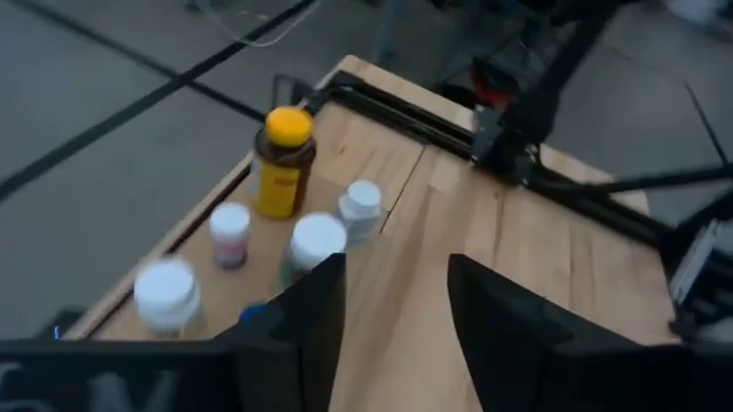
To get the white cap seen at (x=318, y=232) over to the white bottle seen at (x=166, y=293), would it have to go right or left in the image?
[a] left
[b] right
[a] left

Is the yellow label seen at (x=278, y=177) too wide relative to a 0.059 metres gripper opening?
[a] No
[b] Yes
[a] No

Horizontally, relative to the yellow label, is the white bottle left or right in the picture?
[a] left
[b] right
[a] left

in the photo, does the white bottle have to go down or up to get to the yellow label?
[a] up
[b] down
[a] up

